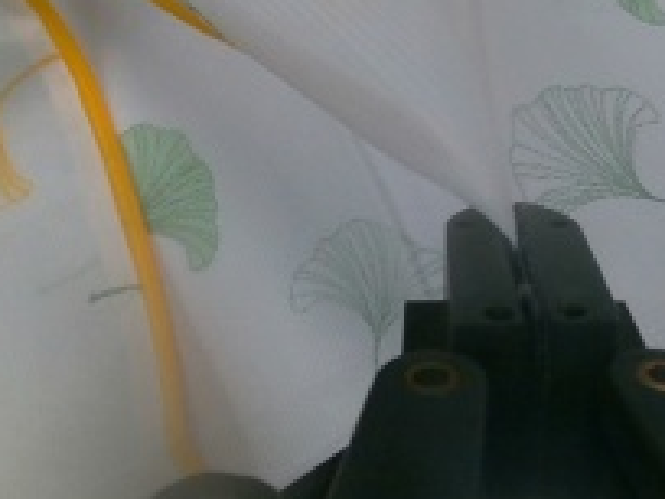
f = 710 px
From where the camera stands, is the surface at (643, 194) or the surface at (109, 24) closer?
the surface at (643, 194)
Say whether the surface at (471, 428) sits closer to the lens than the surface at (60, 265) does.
yes
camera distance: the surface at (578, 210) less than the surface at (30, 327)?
yes
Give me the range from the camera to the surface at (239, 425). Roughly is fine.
20 cm
